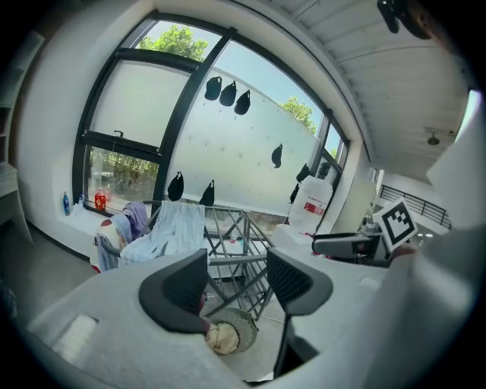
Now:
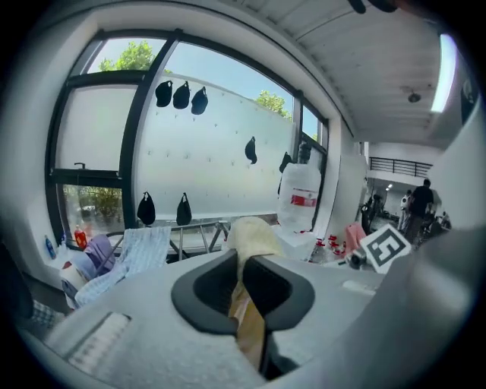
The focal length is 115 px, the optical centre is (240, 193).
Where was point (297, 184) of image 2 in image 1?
[312, 194]
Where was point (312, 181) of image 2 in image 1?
[325, 194]
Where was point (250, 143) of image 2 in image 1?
[277, 150]
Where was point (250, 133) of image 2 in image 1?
[279, 140]
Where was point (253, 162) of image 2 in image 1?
[276, 166]
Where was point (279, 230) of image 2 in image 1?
[288, 229]
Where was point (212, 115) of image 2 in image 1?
[251, 118]
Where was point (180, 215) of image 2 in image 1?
[204, 198]
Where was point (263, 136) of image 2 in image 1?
[289, 145]
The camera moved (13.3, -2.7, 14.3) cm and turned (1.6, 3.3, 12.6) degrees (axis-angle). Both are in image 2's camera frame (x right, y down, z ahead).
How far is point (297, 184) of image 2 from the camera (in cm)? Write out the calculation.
In image 1: (312, 194)
Lens distortion: too large to triangulate
Estimated depth ≈ 65.9 cm
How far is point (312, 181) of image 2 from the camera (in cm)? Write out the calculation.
In image 1: (325, 194)
Lens distortion: too large to triangulate
Estimated depth ≈ 63.8 cm
